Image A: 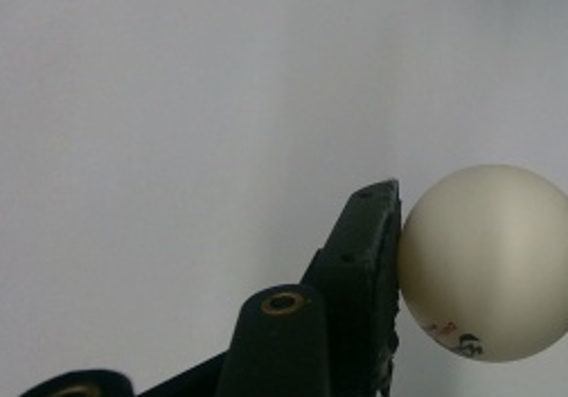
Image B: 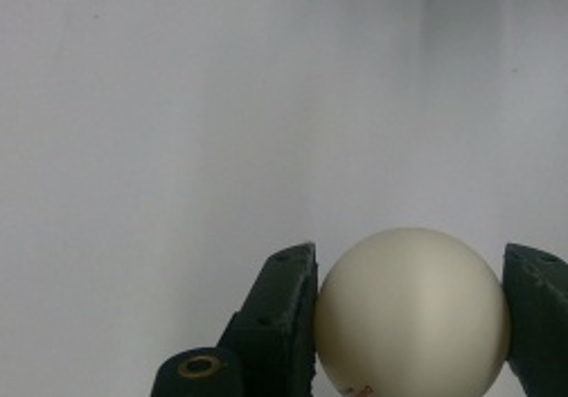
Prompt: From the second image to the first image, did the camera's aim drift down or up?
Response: Down

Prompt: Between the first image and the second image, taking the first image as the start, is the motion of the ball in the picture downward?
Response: Yes

